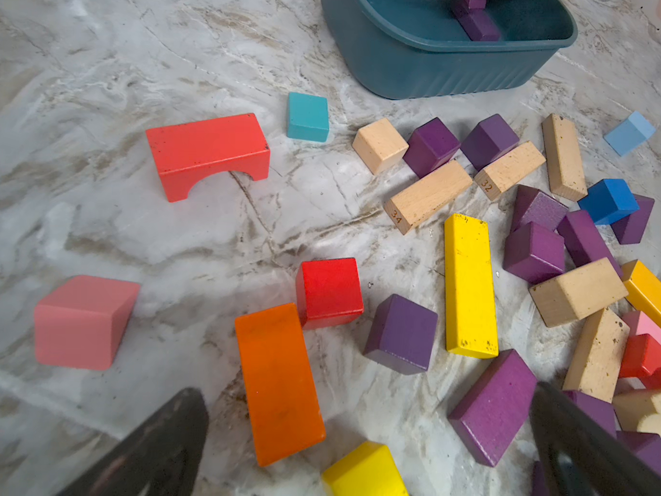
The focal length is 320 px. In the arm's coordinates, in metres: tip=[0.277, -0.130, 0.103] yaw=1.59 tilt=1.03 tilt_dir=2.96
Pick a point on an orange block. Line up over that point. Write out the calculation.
Orange block: pixel (285, 416)
Going straight down, the gripper lands at: (316, 405)
Offset right in the image ≈ -0.018 m
Offset up in the image ≈ -0.004 m
Image right, in the arm's axes = (cos(yaw), sin(yaw)) = (cos(1.59), sin(1.59)) = (-0.019, 1.000)
Image up, in the arm's axes = (-sin(yaw), cos(yaw)) = (-1.000, -0.019)
Move = offset right × image right + offset up × image up = -0.018 × (-0.019, 1.000) + (-0.004) × (-1.000, -0.019) = (0.004, -0.018) m
Goal = tip + move = (0.277, -0.130) + (0.004, -0.018) = (0.281, -0.148) m
Distance to move = √(0.004² + (-0.018)²) = 0.018 m
Lined up before moving (within 0.02 m)? 0.018 < 0.02, so yes
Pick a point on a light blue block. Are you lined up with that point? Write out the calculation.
Light blue block: pixel (308, 108)
Going straight down, the gripper lands at: (316, 405)
Offset right in the image ≈ -0.023 m
Offset up in the image ≈ 0.171 m
Image right, in the arm's axes = (cos(yaw), sin(yaw)) = (cos(1.59), sin(1.59)) = (-0.019, 1.000)
Image up, in the arm's axes = (-sin(yaw), cos(yaw)) = (-1.000, -0.019)
Move = offset right × image right + offset up × image up = -0.023 × (-0.019, 1.000) + 0.171 × (-1.000, -0.019) = (-0.171, -0.026) m
Goal = tip + move = (0.277, -0.130) + (-0.171, -0.026) = (0.106, -0.156) m
Distance to move = √((-0.171)² + (-0.026)²) = 0.173 m
Lined up (within 0.02 m)? 0.173 ≥ 0.02, so no
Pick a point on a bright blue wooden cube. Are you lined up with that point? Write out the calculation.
Bright blue wooden cube: pixel (610, 203)
Going straight down, the gripper lands at: (316, 405)
Offset right in the image ≈ 0.238 m
Offset up in the image ≈ 0.141 m
Image right, in the arm's axes = (cos(yaw), sin(yaw)) = (cos(1.59), sin(1.59)) = (-0.019, 1.000)
Image up, in the arm's axes = (-sin(yaw), cos(yaw)) = (-1.000, -0.019)
Move = offset right × image right + offset up × image up = 0.238 × (-0.019, 1.000) + 0.141 × (-1.000, -0.019) = (-0.146, 0.235) m
Goal = tip + move = (0.277, -0.130) + (-0.146, 0.235) = (0.131, 0.105) m
Distance to move = √((-0.146)² + 0.235²) = 0.277 m
Lined up (within 0.02 m)? 0.277 ≥ 0.02, so no
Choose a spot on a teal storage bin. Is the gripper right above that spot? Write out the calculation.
Teal storage bin: pixel (411, 54)
Going straight down, the gripper lands at: (316, 405)
Offset right in the image ≈ 0.043 m
Offset up in the image ≈ 0.209 m
Image right, in the arm's axes = (cos(yaw), sin(yaw)) = (cos(1.59), sin(1.59)) = (-0.019, 1.000)
Image up, in the arm's axes = (-sin(yaw), cos(yaw)) = (-1.000, -0.019)
Move = offset right × image right + offset up × image up = 0.043 × (-0.019, 1.000) + 0.209 × (-1.000, -0.019) = (-0.210, 0.039) m
Goal = tip + move = (0.277, -0.130) + (-0.210, 0.039) = (0.067, -0.091) m
Distance to move = √((-0.210)² + 0.039²) = 0.214 m
Lined up (within 0.02 m)? 0.214 ≥ 0.02, so no
